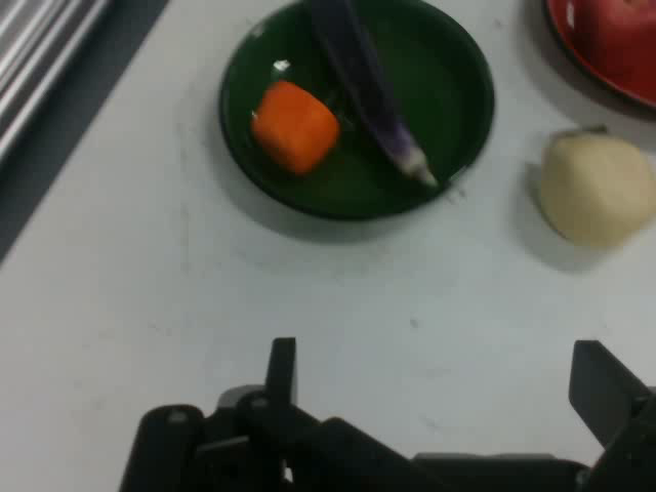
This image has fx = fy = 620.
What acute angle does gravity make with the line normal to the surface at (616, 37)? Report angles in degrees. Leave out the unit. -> 42
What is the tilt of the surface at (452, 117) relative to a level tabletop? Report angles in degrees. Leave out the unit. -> 23
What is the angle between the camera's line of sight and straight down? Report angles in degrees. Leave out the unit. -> 24
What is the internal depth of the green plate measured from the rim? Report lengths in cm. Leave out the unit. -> 2.9
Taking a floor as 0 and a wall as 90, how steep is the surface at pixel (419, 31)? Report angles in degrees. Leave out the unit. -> 48
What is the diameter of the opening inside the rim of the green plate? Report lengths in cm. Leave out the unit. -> 21.0
